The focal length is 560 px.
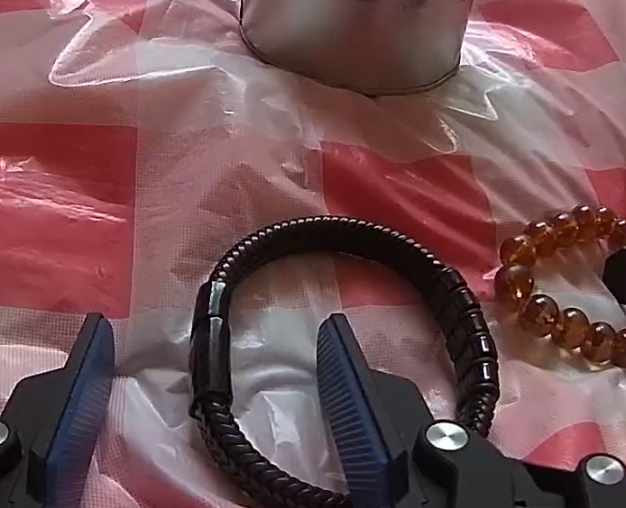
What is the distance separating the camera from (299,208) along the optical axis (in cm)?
15.0

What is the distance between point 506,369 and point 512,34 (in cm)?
17.4

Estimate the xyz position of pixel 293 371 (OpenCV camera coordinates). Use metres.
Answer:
(-0.004, 0.026, 0.122)

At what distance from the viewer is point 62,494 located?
7.5 cm

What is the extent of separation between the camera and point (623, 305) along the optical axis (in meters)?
0.16

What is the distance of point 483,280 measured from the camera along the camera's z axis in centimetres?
15.6

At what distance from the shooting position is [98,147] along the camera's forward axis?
14.2cm

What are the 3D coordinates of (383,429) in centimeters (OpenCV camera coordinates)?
(1.2, 2.8, 8.6)

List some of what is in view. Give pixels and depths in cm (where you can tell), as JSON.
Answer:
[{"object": "black braided bracelet", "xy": [351, 229]}, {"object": "round metal tin", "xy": [358, 19], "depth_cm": 18.1}, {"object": "amber beads", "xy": [566, 224], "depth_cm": 16.7}, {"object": "red-and-white checked plastic sheet", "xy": [33, 190], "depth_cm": 13.2}]

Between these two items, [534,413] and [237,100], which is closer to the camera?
[534,413]

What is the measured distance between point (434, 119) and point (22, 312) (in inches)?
5.77

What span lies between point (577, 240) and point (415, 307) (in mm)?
69

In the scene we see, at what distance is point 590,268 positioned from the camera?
16.7cm

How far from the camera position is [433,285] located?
142mm

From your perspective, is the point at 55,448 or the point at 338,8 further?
the point at 338,8

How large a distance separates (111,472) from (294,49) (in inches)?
6.16

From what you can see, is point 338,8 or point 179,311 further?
point 338,8

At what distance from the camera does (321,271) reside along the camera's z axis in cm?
14.2
